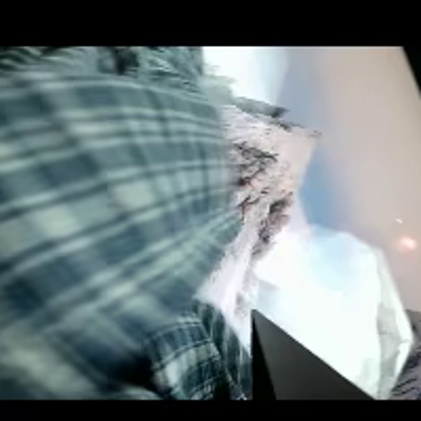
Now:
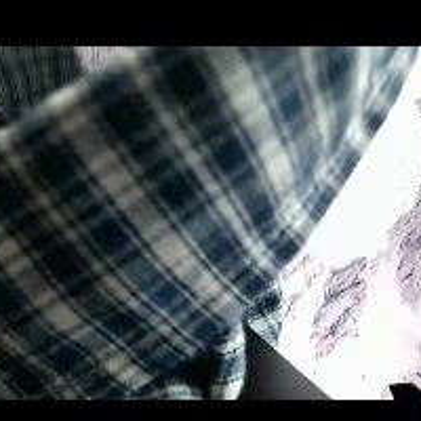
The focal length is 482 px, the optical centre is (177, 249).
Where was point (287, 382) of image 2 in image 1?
on the gripper
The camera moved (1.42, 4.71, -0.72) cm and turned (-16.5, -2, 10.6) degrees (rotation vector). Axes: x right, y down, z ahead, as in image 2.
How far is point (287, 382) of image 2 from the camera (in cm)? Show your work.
In image 1: it moves with the camera, so can't triangulate
Depth by eye ≈ 11.6 cm
